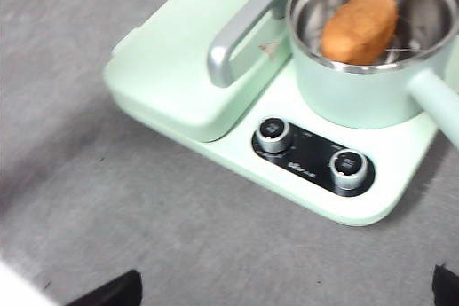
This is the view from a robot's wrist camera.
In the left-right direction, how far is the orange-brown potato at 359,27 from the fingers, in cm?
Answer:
right: 6.3
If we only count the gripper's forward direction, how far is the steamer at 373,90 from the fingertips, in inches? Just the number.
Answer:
9.9
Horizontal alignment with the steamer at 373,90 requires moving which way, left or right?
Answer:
right
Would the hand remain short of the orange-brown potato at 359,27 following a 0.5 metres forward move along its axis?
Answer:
No.
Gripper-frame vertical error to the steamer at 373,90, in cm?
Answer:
up: 2.3
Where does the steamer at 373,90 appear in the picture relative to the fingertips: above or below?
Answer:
Above.
